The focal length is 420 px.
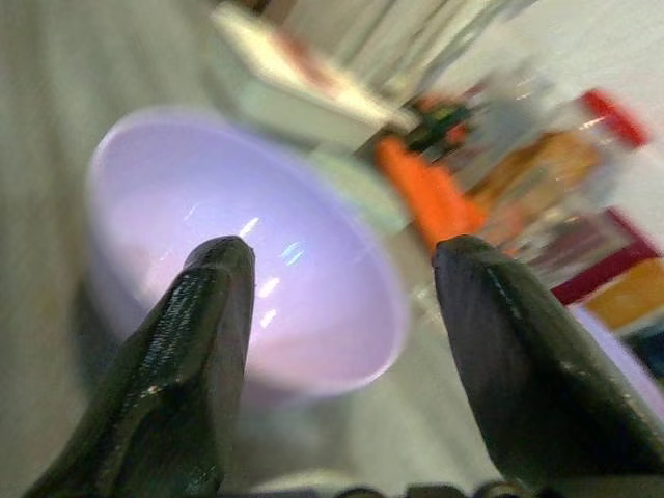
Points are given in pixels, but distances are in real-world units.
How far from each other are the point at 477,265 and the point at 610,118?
561 millimetres

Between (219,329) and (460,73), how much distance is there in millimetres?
855

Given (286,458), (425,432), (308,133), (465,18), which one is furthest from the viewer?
(465,18)

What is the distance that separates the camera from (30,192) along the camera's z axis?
173 mm

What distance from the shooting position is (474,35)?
0.761 metres

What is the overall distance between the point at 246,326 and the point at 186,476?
0.031 m

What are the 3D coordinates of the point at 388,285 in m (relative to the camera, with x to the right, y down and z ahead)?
(0.028, 0.022, 0.206)

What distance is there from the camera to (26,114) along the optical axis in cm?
20.5

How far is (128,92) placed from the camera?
0.924ft

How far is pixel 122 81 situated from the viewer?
0.286 meters

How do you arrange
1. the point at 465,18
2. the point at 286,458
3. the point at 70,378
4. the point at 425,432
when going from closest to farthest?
the point at 70,378 → the point at 286,458 → the point at 425,432 → the point at 465,18

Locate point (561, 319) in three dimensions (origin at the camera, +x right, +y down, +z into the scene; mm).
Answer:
(35, 12, 63)

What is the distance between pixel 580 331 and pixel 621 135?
1.834ft

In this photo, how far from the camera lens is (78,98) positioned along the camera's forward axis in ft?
0.789

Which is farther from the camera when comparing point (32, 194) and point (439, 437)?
point (439, 437)

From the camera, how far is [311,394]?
139 mm

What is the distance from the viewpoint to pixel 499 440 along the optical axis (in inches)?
2.82

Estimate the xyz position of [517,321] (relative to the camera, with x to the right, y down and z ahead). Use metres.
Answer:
(0.029, 0.012, 0.065)

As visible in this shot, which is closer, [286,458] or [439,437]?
[286,458]

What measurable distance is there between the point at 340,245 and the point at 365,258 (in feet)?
0.053

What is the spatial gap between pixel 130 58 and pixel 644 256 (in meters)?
0.544

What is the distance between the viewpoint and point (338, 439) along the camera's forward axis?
183 mm

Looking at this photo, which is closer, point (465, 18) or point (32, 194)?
point (32, 194)
